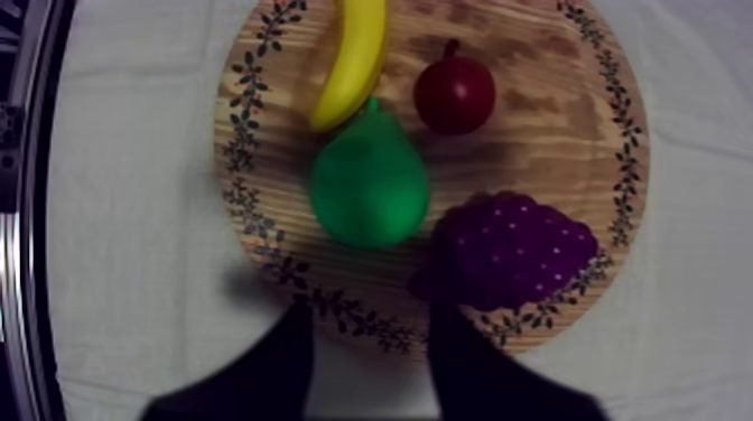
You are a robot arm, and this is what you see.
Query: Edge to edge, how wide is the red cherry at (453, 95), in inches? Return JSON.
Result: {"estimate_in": 1.8}
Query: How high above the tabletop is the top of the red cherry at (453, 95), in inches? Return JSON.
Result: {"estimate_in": 1.6}
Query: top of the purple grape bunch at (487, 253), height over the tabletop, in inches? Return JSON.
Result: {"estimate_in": 1.9}
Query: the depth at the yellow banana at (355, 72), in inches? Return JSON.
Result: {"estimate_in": 9.3}
